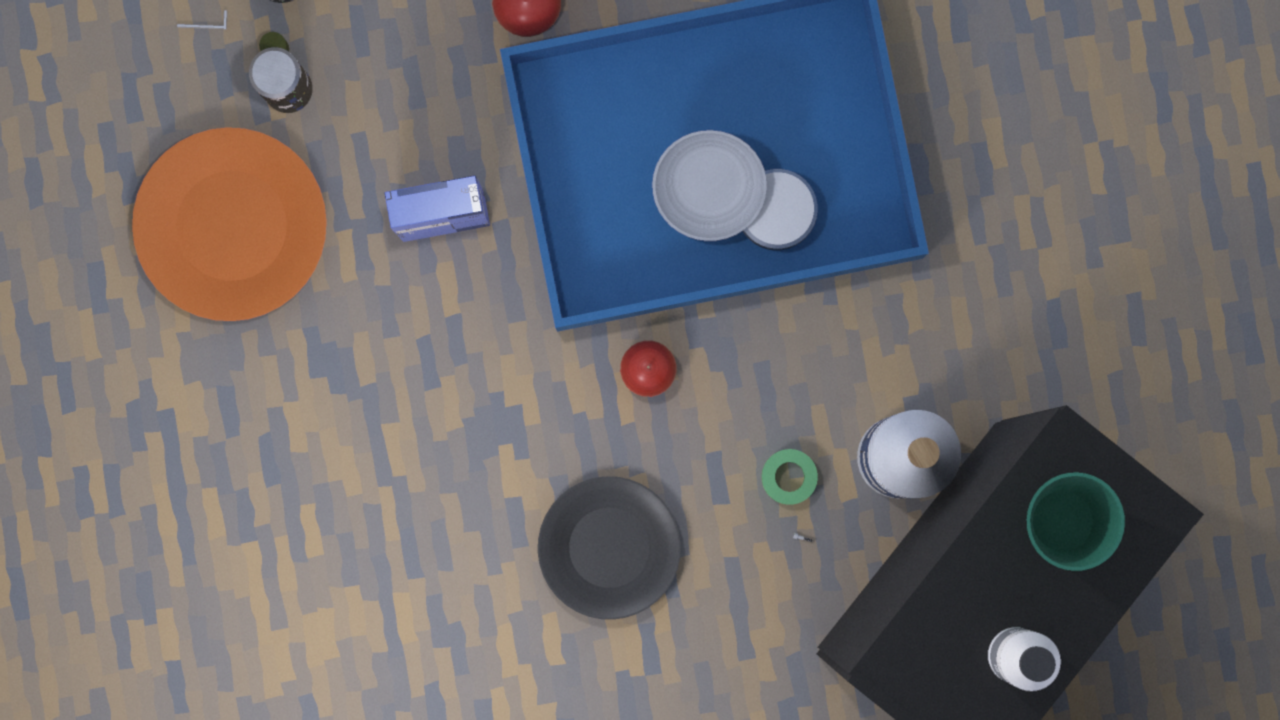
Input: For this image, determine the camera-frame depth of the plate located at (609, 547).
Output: The camera sees the plate located at (609, 547) at a depth of 3.4 meters.
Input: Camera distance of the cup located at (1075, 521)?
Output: The depth at the cup located at (1075, 521) is 2.9 meters.
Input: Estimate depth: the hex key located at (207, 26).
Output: From the lens, the hex key located at (207, 26) is about 3.4 meters away.
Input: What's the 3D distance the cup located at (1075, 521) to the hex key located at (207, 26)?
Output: The estimated distance from the hex key located at (207, 26) to the cup located at (1075, 521) is 1.1 meters.
